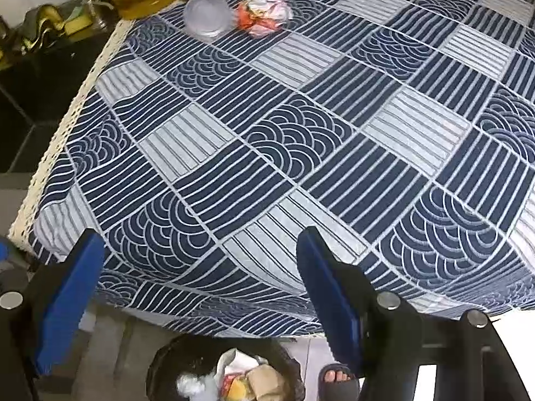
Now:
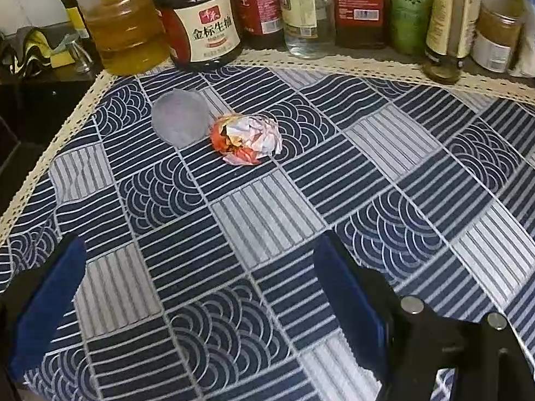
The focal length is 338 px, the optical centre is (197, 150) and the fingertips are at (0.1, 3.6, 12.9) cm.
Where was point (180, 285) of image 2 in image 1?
[243, 115]
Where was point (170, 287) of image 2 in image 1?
[235, 120]
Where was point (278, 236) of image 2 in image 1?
[310, 66]
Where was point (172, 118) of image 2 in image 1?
[198, 23]
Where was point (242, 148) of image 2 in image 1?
[264, 18]
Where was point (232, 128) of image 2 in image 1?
[253, 4]
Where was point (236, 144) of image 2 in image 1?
[259, 15]
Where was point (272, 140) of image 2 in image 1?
[285, 9]
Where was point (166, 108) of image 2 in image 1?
[191, 16]
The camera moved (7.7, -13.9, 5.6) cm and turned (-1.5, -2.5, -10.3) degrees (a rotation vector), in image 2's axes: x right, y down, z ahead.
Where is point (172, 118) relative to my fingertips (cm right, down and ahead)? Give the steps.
In image 1: (198, 23)
Lens distortion: too large to triangulate
Depth by eye ≈ 32.6 cm
Right of the camera = (x − centre x) × depth / focal length = (172 − 197) × 32.6 / 338 = -2.4 cm
Down from the camera = (y − centre y) × depth / focal length = (118 − 150) × 32.6 / 338 = -3.1 cm
From the fingertips = (right, down, depth) − fingertips = (-2.4, -3.1, 32.6) − (0.1, 3.6, 12.9) = (-2.5, -6.7, 19.7) cm
Between the fingers? no
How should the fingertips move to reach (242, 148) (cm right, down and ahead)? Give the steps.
In image 1: (264, 18)
Lens distortion: too large to triangulate
Depth by eye ≈ 29.0 cm
Right of the camera ≈ 4.0 cm
Down from the camera ≈ -0.1 cm
From the fingertips = (right, down, depth) − fingertips = (4.0, -0.1, 29.0) − (0.1, 3.6, 12.9) = (3.9, -3.7, 16.1) cm
Between the fingers? no
